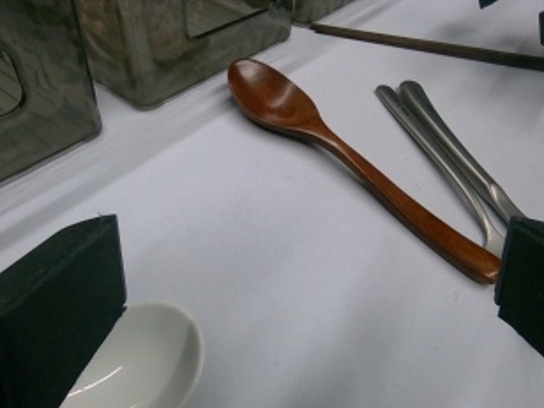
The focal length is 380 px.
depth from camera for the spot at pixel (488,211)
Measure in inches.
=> 7.5 in
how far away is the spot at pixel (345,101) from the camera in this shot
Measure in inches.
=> 9.8 in
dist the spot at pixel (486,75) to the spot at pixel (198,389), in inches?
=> 12.0 in
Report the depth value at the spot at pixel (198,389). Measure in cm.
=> 12.6 cm
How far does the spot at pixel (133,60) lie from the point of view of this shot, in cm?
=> 20.0 cm
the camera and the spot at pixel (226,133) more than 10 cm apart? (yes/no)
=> yes
